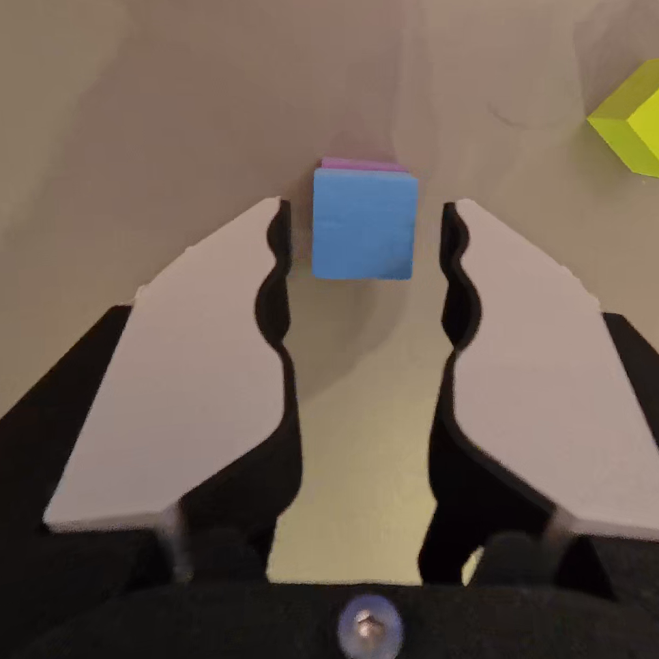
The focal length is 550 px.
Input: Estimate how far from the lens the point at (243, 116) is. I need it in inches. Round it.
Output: roughly 7 in
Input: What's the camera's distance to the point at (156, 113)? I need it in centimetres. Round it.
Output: roughly 17 cm
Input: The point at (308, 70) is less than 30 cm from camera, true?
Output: yes
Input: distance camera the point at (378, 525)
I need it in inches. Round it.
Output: roughly 9 in
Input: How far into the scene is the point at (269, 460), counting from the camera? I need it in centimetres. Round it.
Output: roughly 7 cm
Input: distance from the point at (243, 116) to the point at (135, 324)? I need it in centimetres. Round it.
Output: roughly 10 cm
